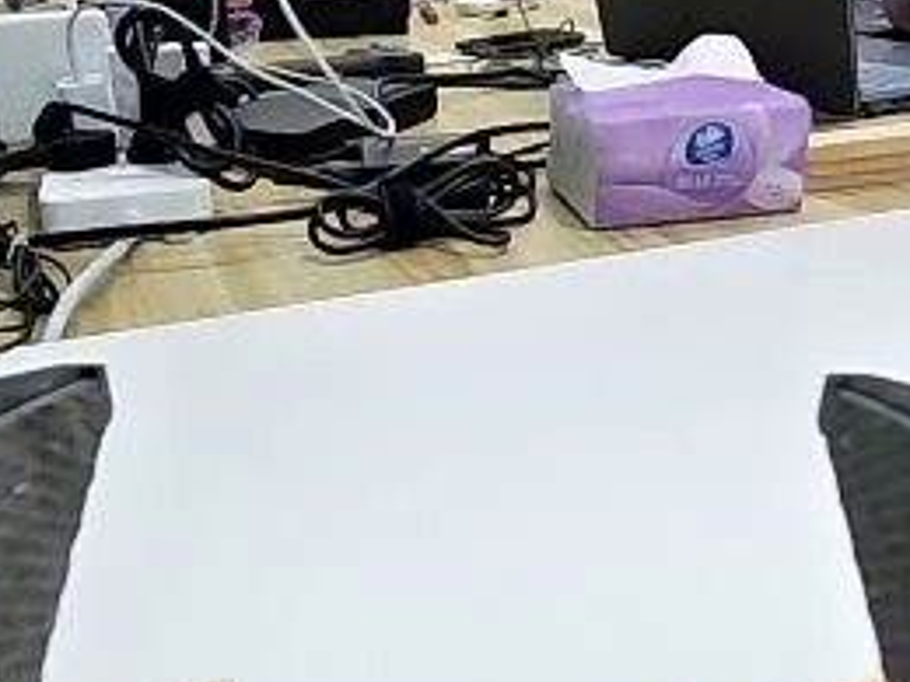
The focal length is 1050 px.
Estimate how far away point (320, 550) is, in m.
0.30
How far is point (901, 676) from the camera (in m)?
0.09
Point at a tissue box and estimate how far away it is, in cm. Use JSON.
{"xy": [701, 148], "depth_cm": 55.9}
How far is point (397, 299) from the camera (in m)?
0.47
